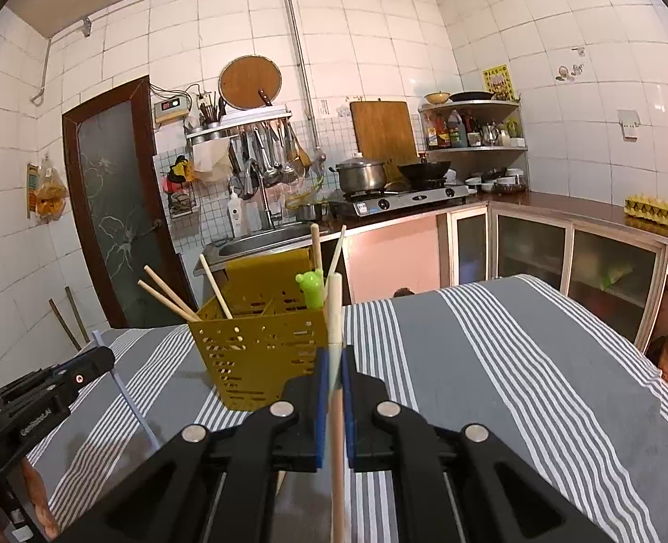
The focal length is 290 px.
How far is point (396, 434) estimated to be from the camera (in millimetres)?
68

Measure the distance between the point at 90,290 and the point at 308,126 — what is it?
1.723 meters

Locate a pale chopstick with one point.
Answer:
(335, 439)

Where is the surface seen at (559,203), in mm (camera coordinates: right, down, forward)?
(1251, -389, 1190)

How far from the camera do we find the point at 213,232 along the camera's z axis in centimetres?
154.2

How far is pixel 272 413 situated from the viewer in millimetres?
75

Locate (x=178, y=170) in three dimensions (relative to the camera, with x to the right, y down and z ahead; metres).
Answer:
(-0.765, -0.506, 1.205)

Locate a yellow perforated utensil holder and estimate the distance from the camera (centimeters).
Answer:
(262, 355), 27.4 centimeters

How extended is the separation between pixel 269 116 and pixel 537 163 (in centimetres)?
175.9

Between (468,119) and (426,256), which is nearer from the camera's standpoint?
(426,256)

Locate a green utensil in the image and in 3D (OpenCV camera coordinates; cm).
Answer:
[311, 290], at (-1.9, 1.6, 23.8)

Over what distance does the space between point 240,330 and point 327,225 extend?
1.102m

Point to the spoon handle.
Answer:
[132,406]

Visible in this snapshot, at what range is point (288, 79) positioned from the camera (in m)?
1.439

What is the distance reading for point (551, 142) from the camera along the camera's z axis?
1315mm

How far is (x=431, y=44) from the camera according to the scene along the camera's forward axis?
165.4 cm

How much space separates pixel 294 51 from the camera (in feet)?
4.565

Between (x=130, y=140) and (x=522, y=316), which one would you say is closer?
(x=522, y=316)

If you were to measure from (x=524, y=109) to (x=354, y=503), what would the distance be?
2.213 m

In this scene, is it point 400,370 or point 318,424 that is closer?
point 318,424

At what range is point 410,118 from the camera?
1748 mm
